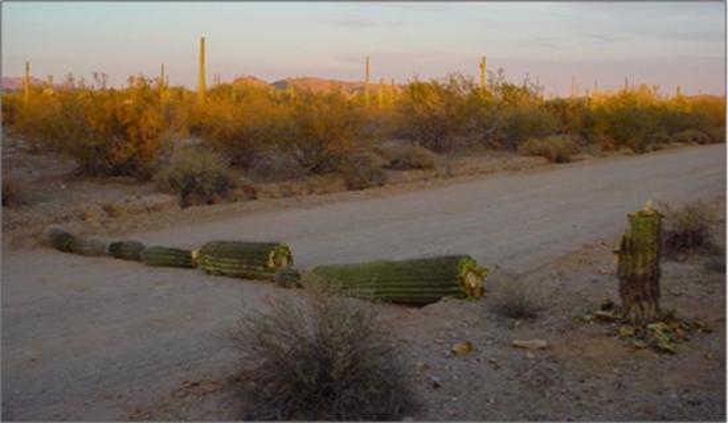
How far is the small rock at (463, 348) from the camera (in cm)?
752.3
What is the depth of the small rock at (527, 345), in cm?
764.5
